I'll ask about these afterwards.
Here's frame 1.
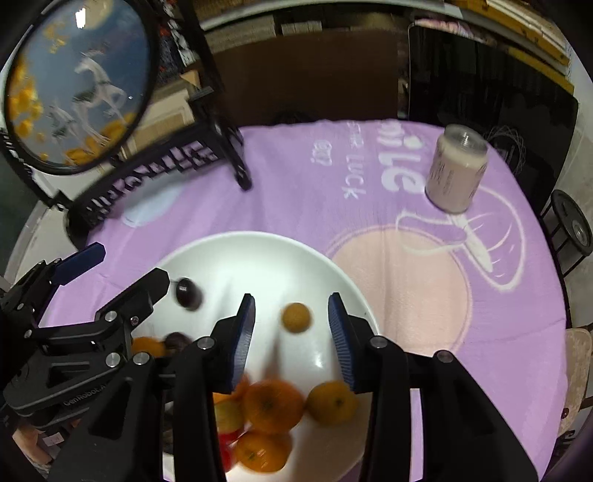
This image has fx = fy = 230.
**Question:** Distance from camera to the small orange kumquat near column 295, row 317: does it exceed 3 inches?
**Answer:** Yes

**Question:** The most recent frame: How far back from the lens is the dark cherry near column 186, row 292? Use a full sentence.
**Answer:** The distance from the camera to the dark cherry near column 186, row 292 is 7.9 inches.

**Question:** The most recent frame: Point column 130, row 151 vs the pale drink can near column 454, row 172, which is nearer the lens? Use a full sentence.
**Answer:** Of point column 130, row 151 and the pale drink can near column 454, row 172, the shallower in depth is the pale drink can near column 454, row 172.

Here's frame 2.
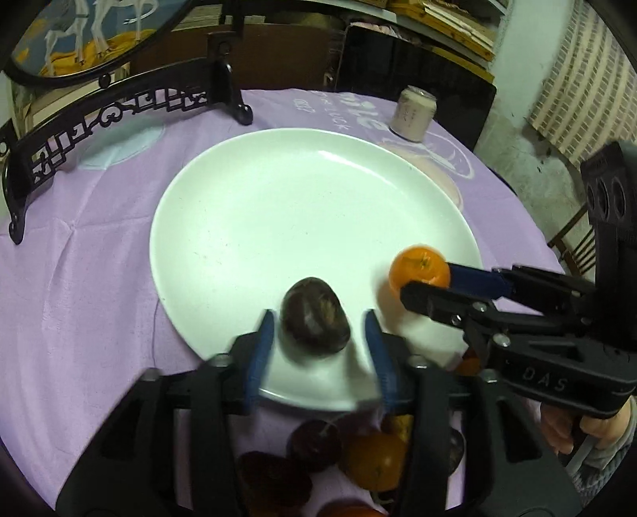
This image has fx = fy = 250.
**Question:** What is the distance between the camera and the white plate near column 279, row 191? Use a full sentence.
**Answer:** The camera sees the white plate near column 279, row 191 at a depth of 8.5 inches.

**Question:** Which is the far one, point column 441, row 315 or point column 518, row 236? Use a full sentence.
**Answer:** Between point column 441, row 315 and point column 518, row 236, the greater distance from the camera belongs to point column 518, row 236.

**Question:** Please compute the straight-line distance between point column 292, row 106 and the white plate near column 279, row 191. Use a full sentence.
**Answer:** distance from point column 292, row 106 to the white plate near column 279, row 191 is roughly 9.7 inches

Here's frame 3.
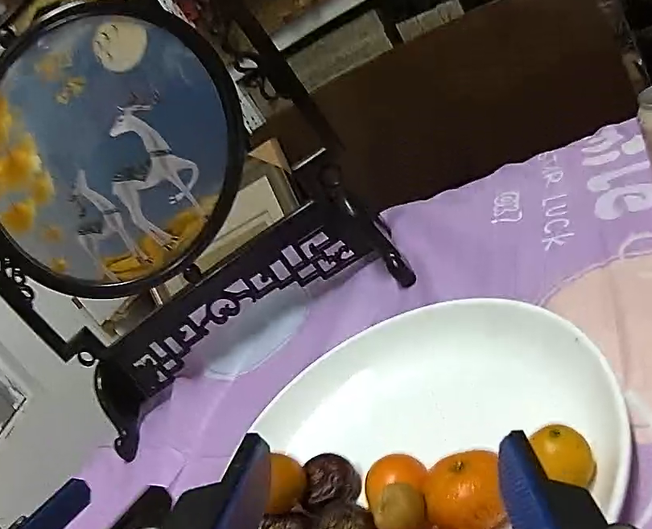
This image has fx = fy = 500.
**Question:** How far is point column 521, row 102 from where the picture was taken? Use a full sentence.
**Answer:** The camera is separated from point column 521, row 102 by 38.4 inches.

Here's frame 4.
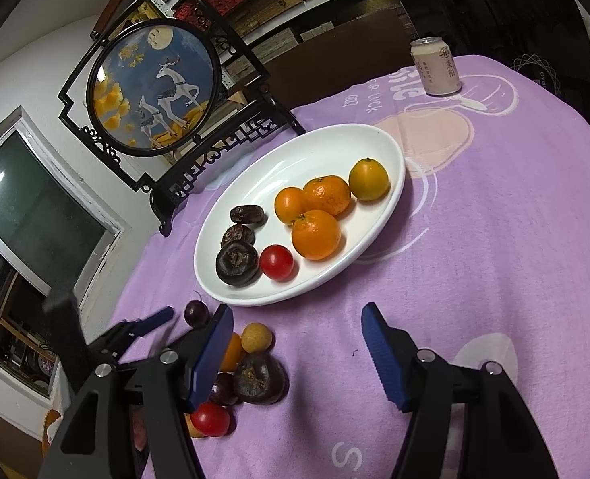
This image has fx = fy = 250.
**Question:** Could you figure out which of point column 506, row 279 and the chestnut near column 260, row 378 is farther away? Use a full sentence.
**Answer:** Between point column 506, row 279 and the chestnut near column 260, row 378, the object deeper in the scene is the chestnut near column 260, row 378.

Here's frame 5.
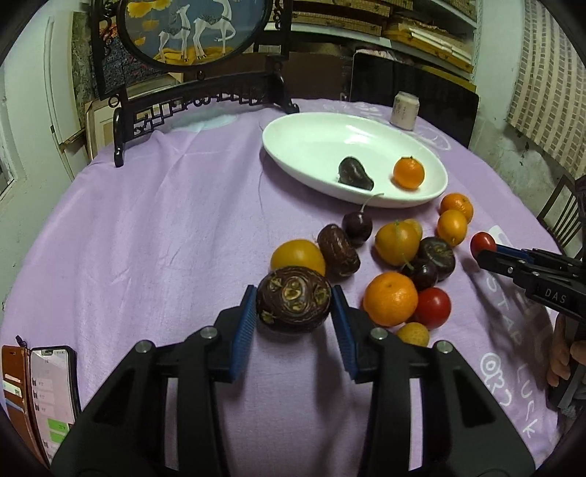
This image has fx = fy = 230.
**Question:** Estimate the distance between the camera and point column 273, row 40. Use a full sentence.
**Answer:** Seen from the camera, point column 273, row 40 lies at a depth of 33.5 inches.

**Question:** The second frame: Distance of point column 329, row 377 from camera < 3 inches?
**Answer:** No

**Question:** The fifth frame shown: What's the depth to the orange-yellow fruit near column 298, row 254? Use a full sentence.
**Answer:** The camera is separated from the orange-yellow fruit near column 298, row 254 by 5.6 inches.

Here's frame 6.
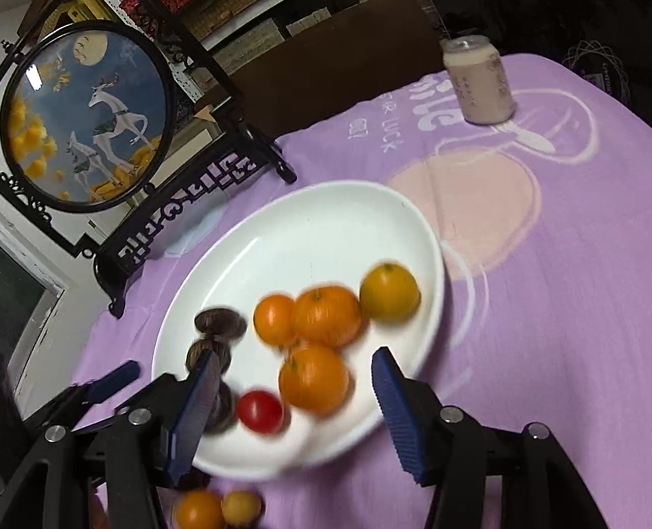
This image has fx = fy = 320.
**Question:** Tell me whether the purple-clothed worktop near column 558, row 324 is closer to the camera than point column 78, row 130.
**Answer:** Yes

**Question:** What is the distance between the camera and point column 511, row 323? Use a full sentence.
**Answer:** The z-distance from the camera to point column 511, row 323 is 6.3 inches.

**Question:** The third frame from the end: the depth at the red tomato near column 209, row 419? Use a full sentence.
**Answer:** The camera is separated from the red tomato near column 209, row 419 by 5.6 inches.

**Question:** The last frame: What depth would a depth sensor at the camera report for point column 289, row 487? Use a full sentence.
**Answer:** Looking through the camera, point column 289, row 487 is about 6.2 inches away.

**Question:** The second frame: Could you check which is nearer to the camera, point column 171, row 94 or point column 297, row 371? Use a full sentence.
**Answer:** Of the two, point column 171, row 94 and point column 297, row 371, the one nearest the camera is point column 297, row 371.

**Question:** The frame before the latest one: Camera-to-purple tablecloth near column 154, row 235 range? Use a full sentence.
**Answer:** The estimated depth of the purple tablecloth near column 154, row 235 from the camera is 7.3 inches.

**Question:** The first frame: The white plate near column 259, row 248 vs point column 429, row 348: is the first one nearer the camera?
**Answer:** No

